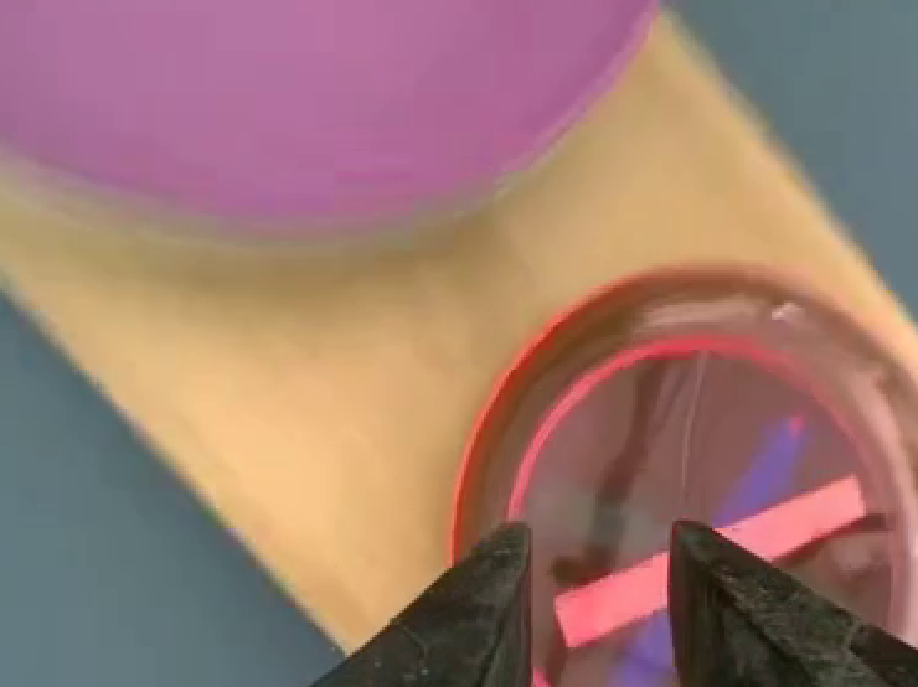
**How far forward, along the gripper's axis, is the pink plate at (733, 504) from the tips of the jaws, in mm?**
102

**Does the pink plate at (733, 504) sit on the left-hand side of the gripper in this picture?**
no

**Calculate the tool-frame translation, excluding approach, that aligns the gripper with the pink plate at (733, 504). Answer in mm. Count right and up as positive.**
42, -39

